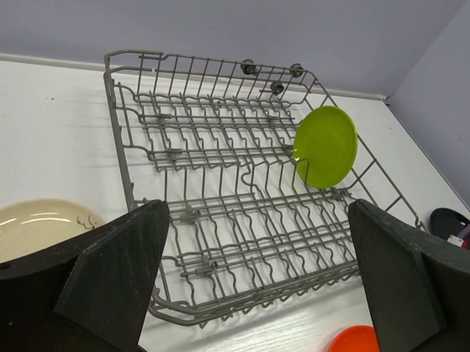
What's the spacing between the jaw tips and the beige plate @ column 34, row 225? (Unit: cm)
37.0 cm.
